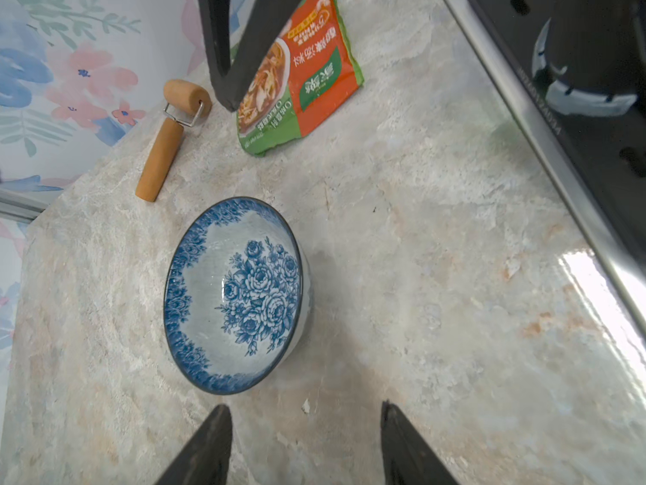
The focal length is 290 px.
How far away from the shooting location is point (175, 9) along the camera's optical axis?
0.36 m

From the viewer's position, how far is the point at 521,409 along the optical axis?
0.15m

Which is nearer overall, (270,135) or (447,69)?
(447,69)

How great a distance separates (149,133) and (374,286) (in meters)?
0.36

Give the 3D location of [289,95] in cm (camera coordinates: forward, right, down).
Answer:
(26.4, -3.1, -12.4)

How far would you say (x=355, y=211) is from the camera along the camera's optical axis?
0.713ft

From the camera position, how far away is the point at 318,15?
0.27m

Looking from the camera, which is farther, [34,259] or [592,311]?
[34,259]

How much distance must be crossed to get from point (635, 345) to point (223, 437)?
0.598 feet

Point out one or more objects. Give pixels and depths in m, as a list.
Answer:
- wooden roller (165, 142): 0.320 m
- green-orange soup packet (299, 75): 0.264 m

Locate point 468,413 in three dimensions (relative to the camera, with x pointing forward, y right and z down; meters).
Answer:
(0.159, 0.079, 0.088)

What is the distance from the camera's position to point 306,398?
7.90 inches

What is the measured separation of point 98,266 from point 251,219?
29.1cm

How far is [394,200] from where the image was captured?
8.09 inches

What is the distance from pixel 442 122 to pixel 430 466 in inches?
7.58

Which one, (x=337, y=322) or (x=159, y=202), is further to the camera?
(x=159, y=202)

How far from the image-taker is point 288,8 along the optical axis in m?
0.11

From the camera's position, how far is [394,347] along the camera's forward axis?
0.18 meters
